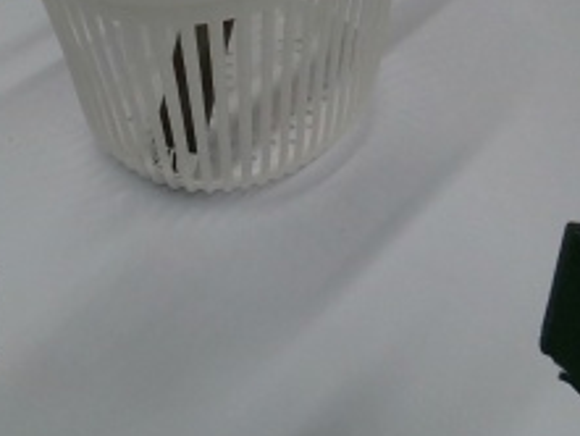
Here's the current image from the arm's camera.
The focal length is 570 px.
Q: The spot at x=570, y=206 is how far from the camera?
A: 22.3 cm
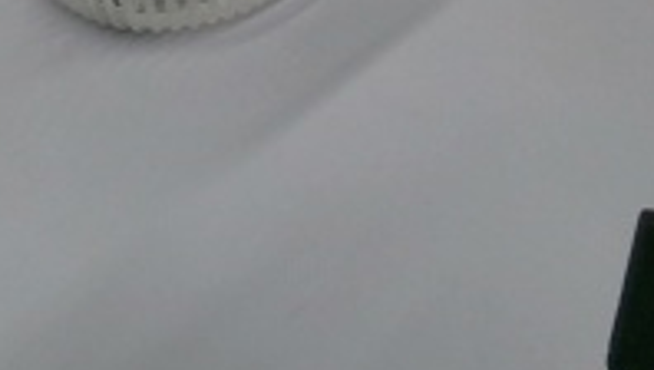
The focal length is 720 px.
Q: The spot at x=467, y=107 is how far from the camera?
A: 23.4 cm
